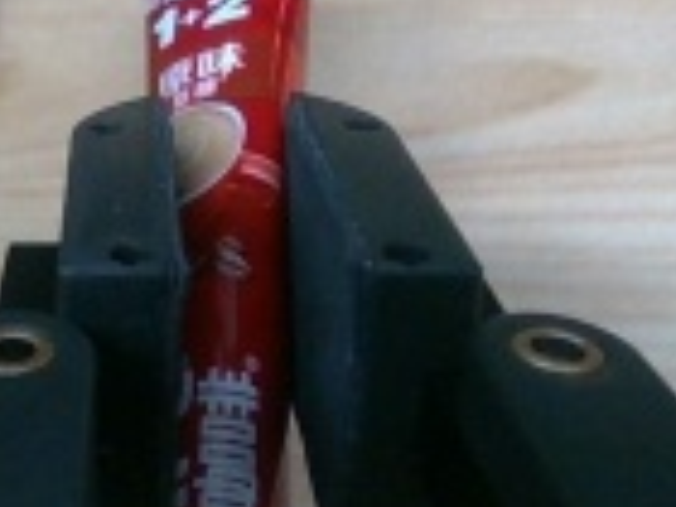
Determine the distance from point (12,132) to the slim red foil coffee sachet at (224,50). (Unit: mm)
62 millimeters.
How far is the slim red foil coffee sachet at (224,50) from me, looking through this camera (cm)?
12.2 centimeters.
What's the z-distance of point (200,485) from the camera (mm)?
90 millimeters.
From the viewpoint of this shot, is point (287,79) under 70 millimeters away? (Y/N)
N.
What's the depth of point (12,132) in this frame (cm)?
16.8 centimeters.
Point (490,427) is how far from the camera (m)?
0.072 meters.
